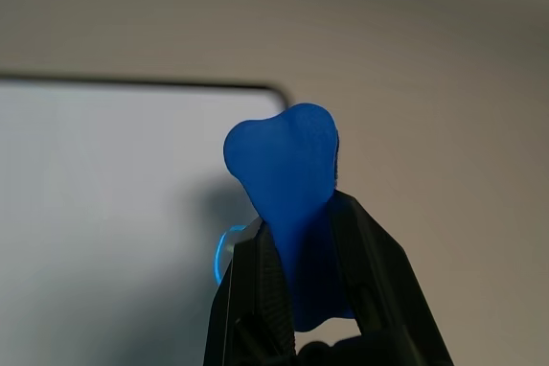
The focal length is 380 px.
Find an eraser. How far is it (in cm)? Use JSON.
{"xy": [294, 178], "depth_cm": 13.5}
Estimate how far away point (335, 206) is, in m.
0.126
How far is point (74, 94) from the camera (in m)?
0.226
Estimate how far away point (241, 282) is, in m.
0.104
